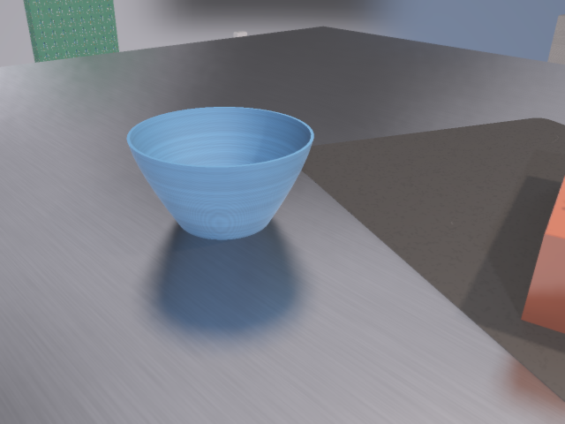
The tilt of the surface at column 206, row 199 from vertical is 23 degrees.
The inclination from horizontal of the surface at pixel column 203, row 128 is 70 degrees.
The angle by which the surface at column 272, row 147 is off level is 66 degrees.
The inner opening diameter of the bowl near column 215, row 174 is 4.6in.
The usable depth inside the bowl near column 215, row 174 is 2.2in.
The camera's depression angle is 27 degrees.
